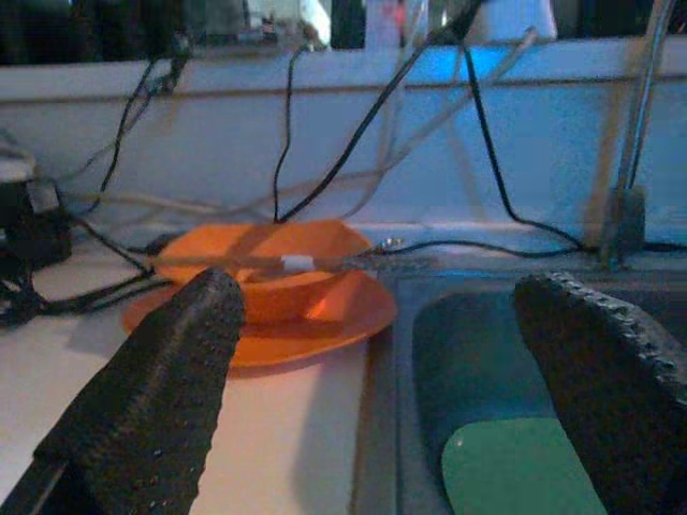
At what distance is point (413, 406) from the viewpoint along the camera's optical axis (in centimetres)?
27.3

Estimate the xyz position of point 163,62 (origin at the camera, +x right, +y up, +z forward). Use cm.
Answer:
(-20.8, 21.9, 49.2)

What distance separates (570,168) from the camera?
0.49 meters

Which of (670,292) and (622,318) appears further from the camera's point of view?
(670,292)

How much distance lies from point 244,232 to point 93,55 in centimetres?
33.3

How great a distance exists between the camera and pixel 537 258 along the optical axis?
50.5cm

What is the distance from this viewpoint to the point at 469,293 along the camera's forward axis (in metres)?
0.44

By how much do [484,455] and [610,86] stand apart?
1.306 feet

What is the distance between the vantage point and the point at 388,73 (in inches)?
18.43

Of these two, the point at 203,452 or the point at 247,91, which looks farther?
the point at 247,91

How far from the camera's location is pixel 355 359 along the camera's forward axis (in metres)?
0.32

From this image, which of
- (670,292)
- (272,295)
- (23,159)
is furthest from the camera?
(23,159)

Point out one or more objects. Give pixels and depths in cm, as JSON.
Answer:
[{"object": "orange plate", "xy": [267, 333], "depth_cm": 35.7}, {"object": "stick-like utensil", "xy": [267, 261], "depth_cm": 33.6}]

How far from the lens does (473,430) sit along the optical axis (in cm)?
44.2

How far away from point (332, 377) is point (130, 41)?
50.8 centimetres

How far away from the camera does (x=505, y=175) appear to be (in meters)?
0.50

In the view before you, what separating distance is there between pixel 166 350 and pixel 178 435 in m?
0.01

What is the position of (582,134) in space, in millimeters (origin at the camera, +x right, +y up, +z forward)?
(257, 133, 475)
